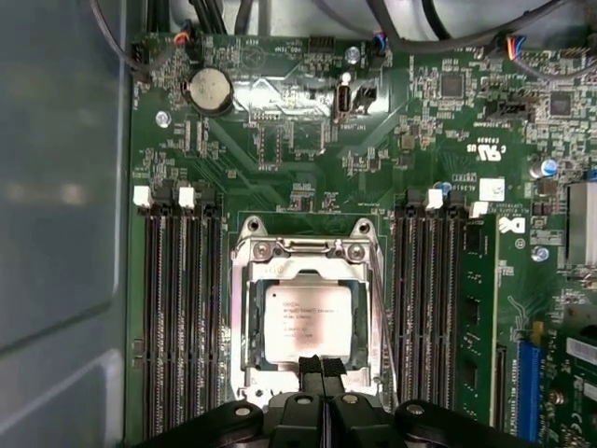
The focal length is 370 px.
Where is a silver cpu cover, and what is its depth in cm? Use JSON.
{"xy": [303, 291], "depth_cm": 17.8}
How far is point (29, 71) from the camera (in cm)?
11.5
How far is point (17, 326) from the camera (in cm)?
11.2
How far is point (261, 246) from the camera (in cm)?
17.8
